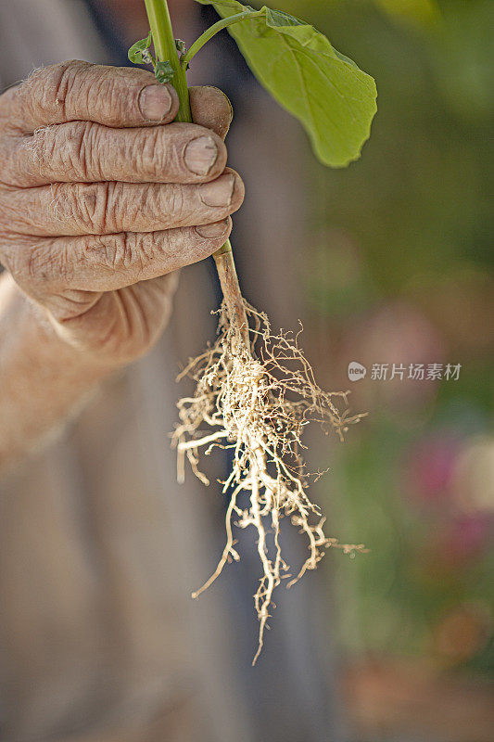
Physically, the white root is about twelve centimetres in length.
The estimated width of the white root is six centimetres.
The distance from the camera to the white root is twenty-nine centimetres.
